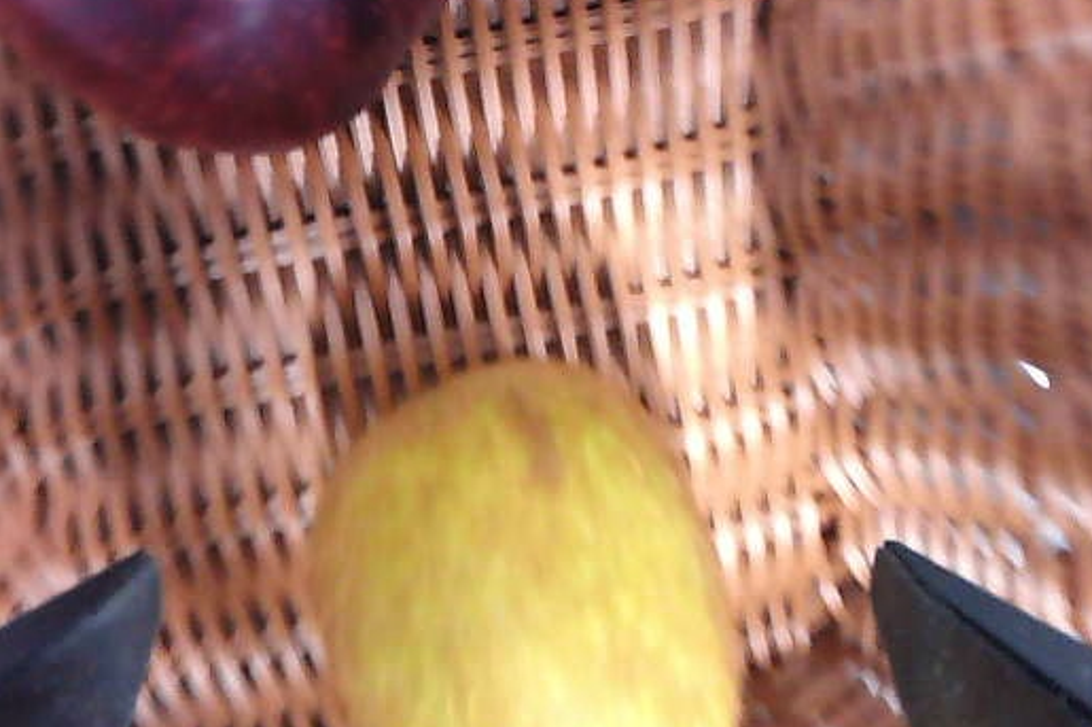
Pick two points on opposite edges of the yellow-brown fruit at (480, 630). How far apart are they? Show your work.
Real span ≈ 5.5 cm
Edge pixels: (332, 676), (715, 559)
Span in pixels = √((715 - 332)² + (676 - 559)²) = 400 px
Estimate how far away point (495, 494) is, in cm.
11.7
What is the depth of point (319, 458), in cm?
16.3
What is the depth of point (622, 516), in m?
0.121
